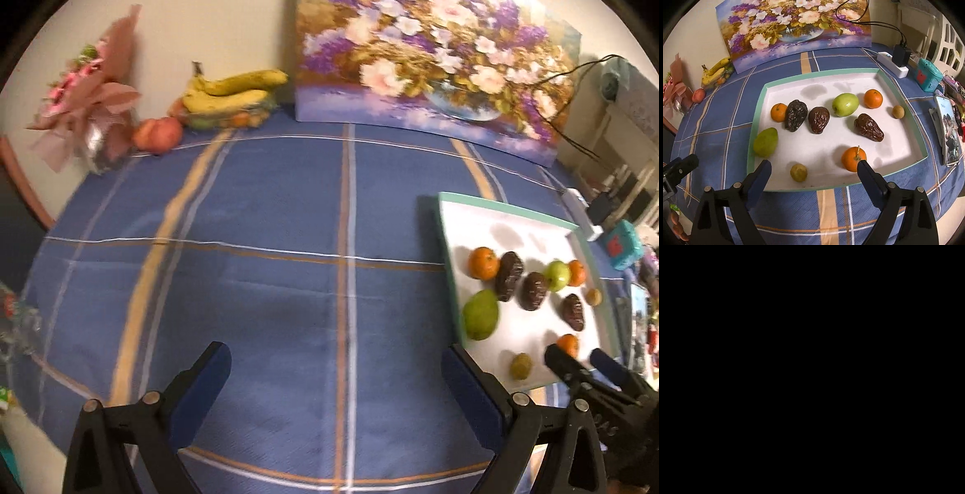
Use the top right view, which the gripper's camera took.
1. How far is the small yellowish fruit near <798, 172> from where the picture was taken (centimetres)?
15.0 centimetres
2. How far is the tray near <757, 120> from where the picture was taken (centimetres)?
20.6 centimetres
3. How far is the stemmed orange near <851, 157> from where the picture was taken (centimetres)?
14.1 centimetres
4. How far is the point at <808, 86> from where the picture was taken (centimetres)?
25.9 centimetres
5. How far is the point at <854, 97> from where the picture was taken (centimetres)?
18.3 centimetres
